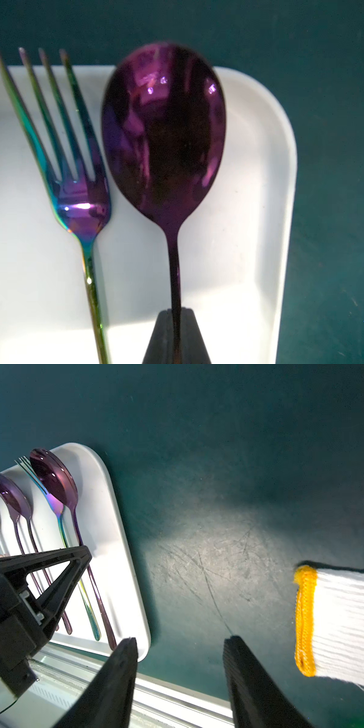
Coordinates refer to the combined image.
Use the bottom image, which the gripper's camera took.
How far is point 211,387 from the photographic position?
13.4 cm

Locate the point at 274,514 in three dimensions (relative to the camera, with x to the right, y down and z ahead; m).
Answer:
(0.063, -0.020, 0.143)

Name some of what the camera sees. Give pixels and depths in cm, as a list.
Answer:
- dark green mat (232, 505): 15.1 cm

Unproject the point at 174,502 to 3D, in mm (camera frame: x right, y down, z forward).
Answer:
(-6, -34, 168)

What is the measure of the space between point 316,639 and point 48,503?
0.27 m

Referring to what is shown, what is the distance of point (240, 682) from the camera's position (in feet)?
0.25

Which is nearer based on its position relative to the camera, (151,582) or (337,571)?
(337,571)

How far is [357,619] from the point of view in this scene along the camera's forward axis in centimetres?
13.6

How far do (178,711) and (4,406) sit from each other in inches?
14.77

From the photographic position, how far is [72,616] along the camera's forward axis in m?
0.27

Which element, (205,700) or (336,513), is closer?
(336,513)

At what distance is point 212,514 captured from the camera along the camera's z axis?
0.522 ft

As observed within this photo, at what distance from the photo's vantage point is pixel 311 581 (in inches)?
5.46

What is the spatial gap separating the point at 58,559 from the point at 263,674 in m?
0.18

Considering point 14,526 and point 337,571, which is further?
point 14,526

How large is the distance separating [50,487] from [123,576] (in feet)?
0.35

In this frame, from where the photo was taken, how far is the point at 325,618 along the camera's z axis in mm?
143

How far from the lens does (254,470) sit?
139 millimetres
